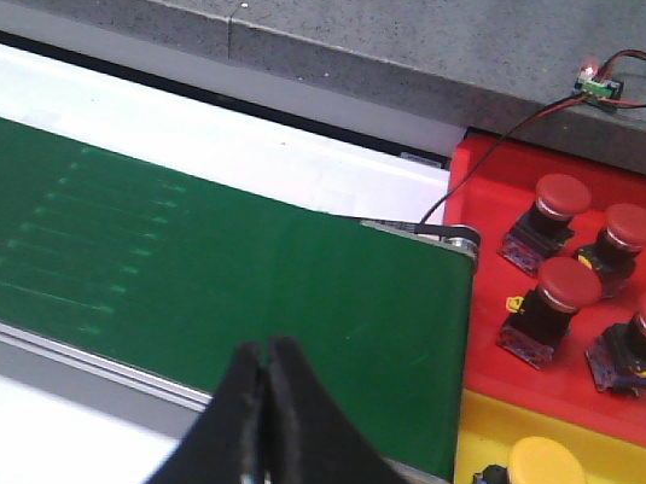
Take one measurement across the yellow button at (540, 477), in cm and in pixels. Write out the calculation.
Actual size ~ 3.7 cm
Edges: (508, 477), (586, 477)
Size in the image = 586 - 508 = 78 px
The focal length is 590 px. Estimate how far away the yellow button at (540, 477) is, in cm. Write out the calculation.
Depth = focal length * actual size / size in the image = 590 * 3.7 / 78 = 28.0 cm
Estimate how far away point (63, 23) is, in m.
0.575
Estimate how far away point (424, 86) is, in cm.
48.5
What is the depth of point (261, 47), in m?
0.511
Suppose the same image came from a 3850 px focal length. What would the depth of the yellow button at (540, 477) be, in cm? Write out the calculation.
Depth = focal length * actual size / size in the image = 3850 * 3.7 / 78 = 182.6 cm
